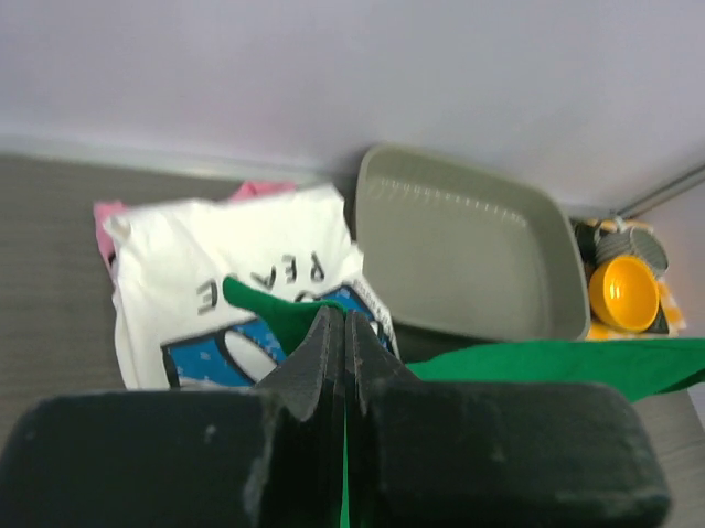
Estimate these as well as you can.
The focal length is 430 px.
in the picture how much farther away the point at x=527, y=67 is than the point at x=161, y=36 The point at x=527, y=67 sits 95 millimetres further back.
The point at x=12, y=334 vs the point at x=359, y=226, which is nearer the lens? It looks like the point at x=12, y=334 is nearer.
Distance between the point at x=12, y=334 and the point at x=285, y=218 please It's about 263 millimetres.
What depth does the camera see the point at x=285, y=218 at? 433 millimetres or so.
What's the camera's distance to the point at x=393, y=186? 625 millimetres, roughly.
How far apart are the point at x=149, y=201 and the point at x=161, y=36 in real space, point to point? Around 174 millimetres, point to point.
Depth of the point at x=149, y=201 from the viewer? Maybe 484 millimetres.
